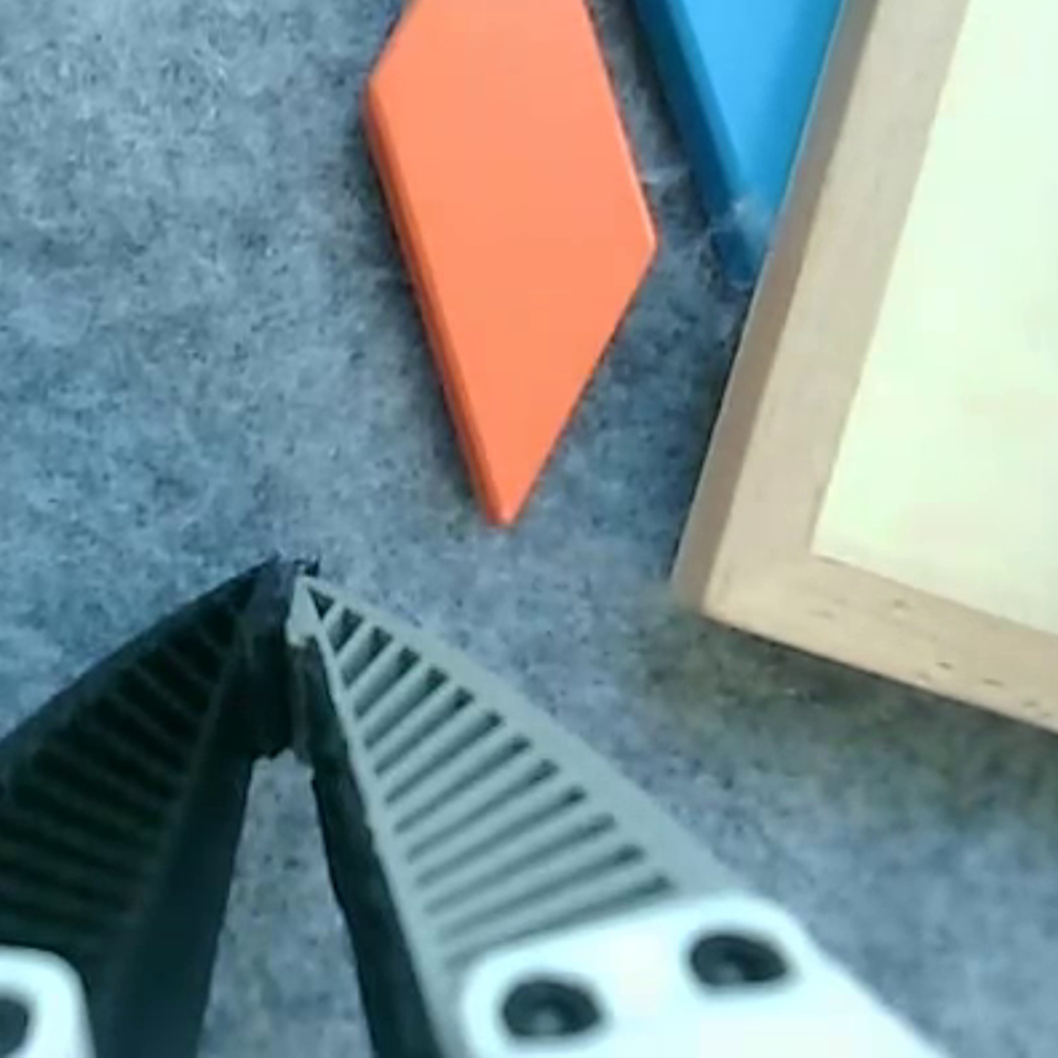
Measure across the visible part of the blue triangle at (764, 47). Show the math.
Real size: about 2.0 cm
Edges: (658, 83), (833, 25)
Apparent size = sqrt((833 - 658)^2 + (83 - 25)^2) = 184 px
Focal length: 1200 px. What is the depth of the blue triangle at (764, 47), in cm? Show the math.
Distance = focal length * real size / apparent size = 1200 * 2.0 / 184 = 13.0 cm
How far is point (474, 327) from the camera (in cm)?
12.5
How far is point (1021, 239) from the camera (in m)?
0.137
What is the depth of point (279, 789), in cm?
13.0
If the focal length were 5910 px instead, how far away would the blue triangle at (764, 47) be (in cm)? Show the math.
Distance = focal length * real size / apparent size = 5910 * 2.0 / 184 = 64.2 cm
